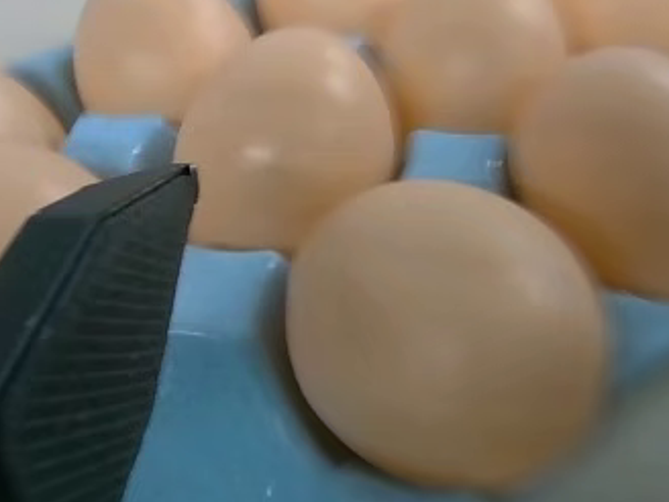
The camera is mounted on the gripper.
> Compared to 2 cm, is the egg at (447, 331) wider? True or false?
true
> How far from the camera would you say the egg at (447, 331) is?
10.5 cm
